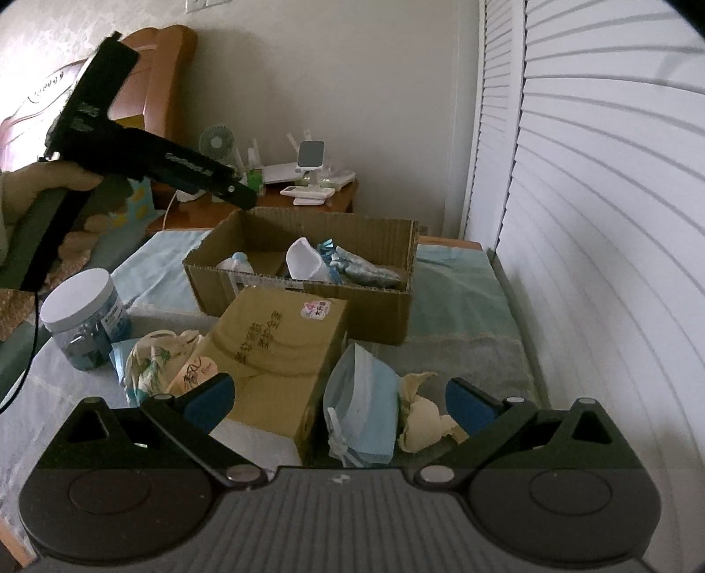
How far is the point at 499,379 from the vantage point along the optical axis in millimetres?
254

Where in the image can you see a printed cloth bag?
(149, 357)

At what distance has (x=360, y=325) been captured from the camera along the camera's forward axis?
0.958ft

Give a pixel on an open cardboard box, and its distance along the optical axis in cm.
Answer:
(360,308), 27.9 cm

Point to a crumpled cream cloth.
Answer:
[422, 423]

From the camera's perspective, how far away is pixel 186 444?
61 millimetres

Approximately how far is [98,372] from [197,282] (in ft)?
0.492

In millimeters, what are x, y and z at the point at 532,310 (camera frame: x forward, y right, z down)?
(317, 210, 7)

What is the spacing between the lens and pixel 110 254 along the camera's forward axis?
0.652 m

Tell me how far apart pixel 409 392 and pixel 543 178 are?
0.911 feet

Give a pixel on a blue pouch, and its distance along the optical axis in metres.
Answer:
(365, 405), 0.202 metres

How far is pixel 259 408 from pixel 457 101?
0.906m

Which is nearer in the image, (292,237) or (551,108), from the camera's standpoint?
(551,108)

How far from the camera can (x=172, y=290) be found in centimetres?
38.5

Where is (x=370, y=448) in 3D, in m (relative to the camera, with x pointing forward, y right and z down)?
(0.189, 0.018, 0.089)

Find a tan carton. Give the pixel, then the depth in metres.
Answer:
[277,352], 0.216 metres

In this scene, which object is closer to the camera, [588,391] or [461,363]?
[588,391]

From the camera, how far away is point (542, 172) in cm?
29.5

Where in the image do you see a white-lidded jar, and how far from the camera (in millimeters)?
(83, 318), 248 millimeters

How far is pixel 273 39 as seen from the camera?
0.717 metres

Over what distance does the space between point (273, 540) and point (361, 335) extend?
264 millimetres

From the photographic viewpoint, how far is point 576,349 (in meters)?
0.216

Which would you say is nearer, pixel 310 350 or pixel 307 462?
pixel 307 462
